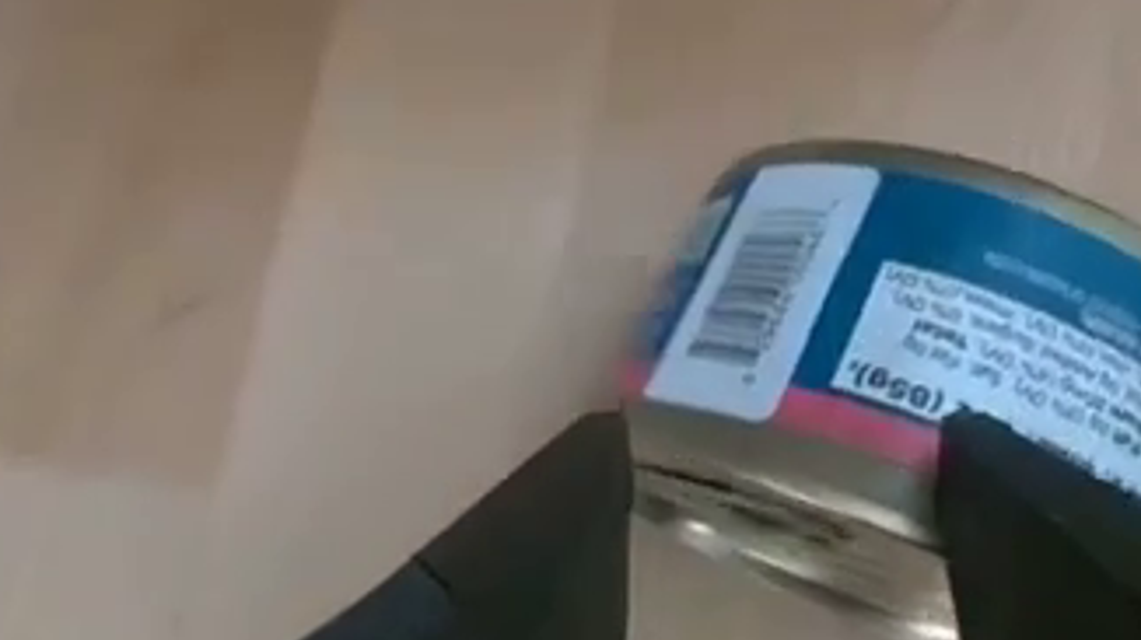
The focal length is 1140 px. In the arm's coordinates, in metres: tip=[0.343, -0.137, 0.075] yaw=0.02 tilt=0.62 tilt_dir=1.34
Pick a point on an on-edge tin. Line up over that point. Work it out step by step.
On-edge tin: at (957, 379)
Going straight down, the gripper lands at: (790, 467)
Offset right in the picture ≈ 0.016 m
Offset up in the picture ≈ 0.009 m
Picture right, in the arm's axes = (cos(yaw), sin(yaw)) = (cos(0.02), sin(0.02)) = (1.000, 0.020)
Picture up, in the arm's axes = (-sin(yaw), cos(yaw)) = (-0.020, 1.000)
Move = offset right · picture right + offset up · picture up = 0.016 · (1.000, 0.020) + 0.009 · (-0.020, 1.000) = (0.016, 0.009) m
New position = tip + move = (0.343, -0.137) + (0.016, 0.009) = (0.359, -0.128) m
Distance to move = √(0.016² + 0.009²) = 0.018 m
Already lined up (within 0.02 m)? 0.018 < 0.02, so yes
